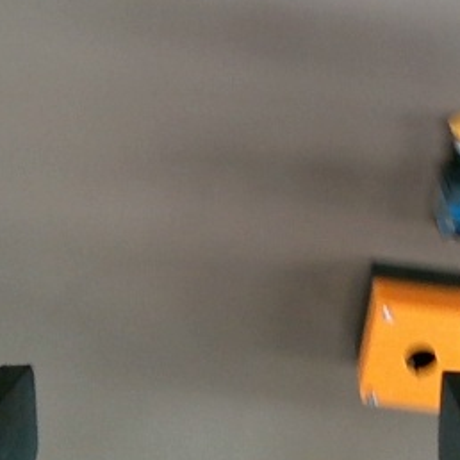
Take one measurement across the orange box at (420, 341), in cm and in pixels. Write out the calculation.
Physical span ≈ 9.6 cm
Edge pixels: (412, 410), (430, 272)
Span in the image = sqrt((430 - 412)^2 + (410 - 272)^2) = 139 px
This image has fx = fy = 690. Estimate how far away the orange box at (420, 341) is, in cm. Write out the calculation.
Distance from the camera = focal length * physical span / span in the image = 690 * 9.6 / 139 = 47.7 cm
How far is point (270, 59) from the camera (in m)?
0.466
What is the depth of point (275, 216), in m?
0.502
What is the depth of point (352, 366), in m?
0.542
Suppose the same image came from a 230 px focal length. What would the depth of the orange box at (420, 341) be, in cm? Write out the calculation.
Distance from the camera = focal length * physical span / span in the image = 230 * 9.6 / 139 = 15.9 cm
